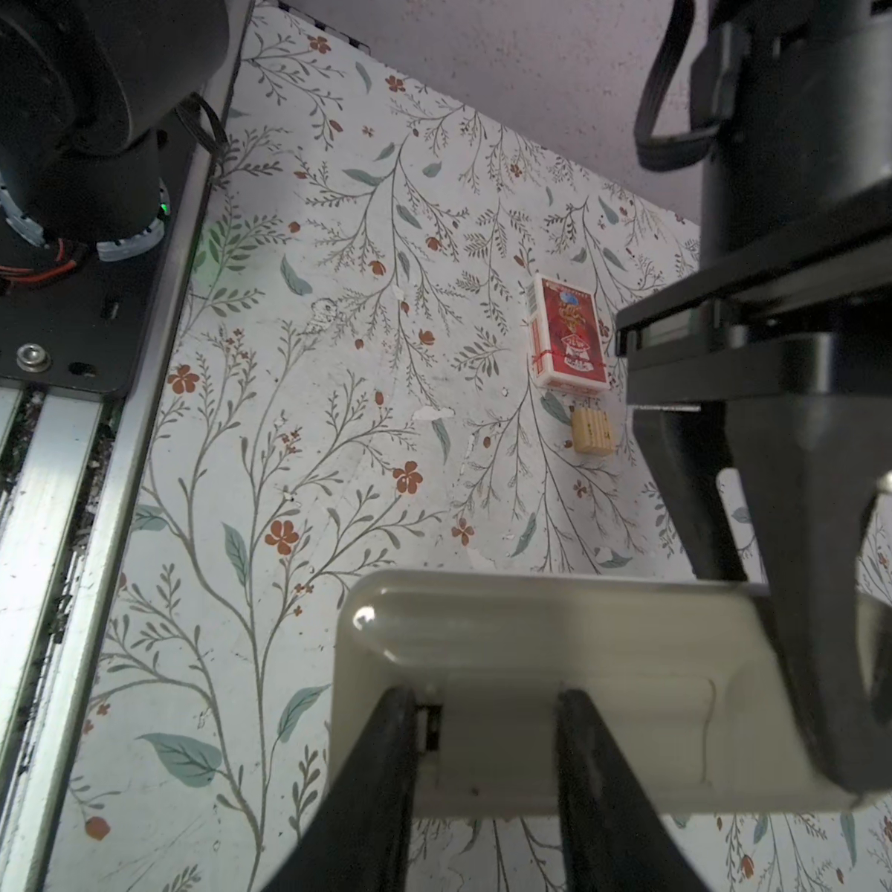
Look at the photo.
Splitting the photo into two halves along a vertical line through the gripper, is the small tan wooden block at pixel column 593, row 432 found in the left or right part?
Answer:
right
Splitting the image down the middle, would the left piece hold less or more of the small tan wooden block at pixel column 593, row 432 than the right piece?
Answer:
less
